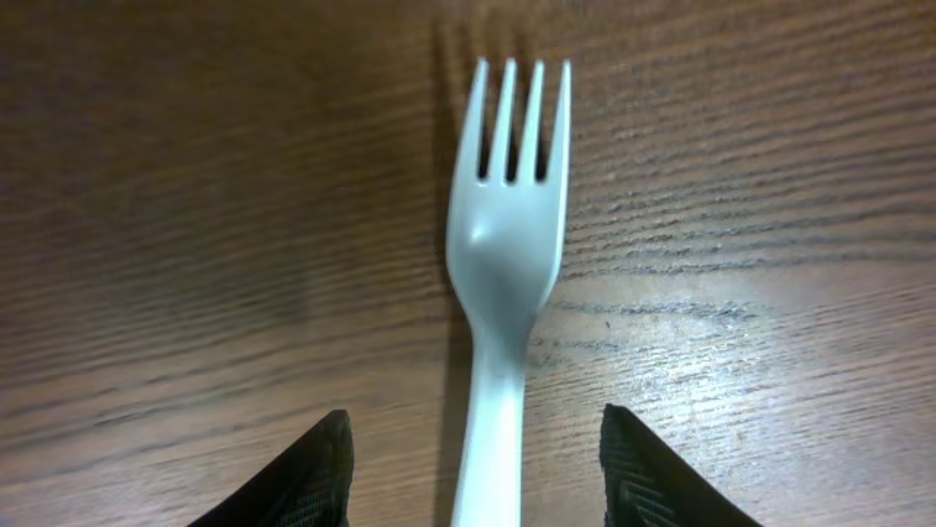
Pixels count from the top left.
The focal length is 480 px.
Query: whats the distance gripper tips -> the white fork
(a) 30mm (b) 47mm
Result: b
